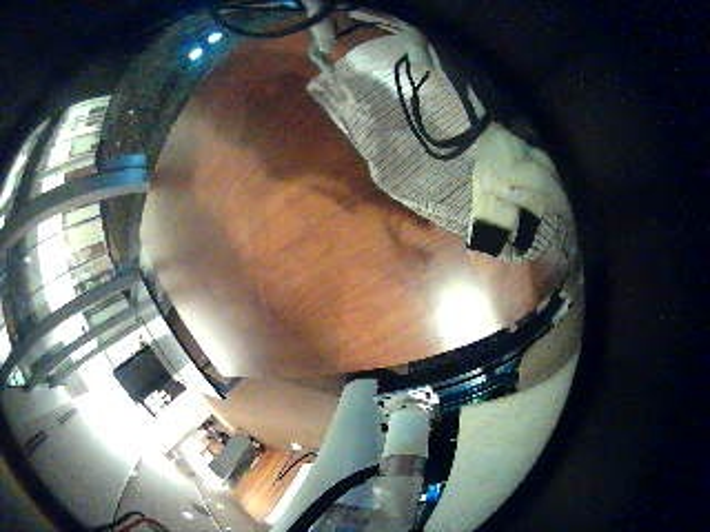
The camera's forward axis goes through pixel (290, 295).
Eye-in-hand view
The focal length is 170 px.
- nearest to cam (the surface at (249, 178)|the surface at (240, 395)): The surface at (249, 178).
- the surface at (267, 431) depth value: 3.08 m.
- farther one between the surface at (282, 171) and the surface at (234, 408): The surface at (234, 408).
- nearest pick (the surface at (285, 393), the surface at (293, 295)): The surface at (293, 295).
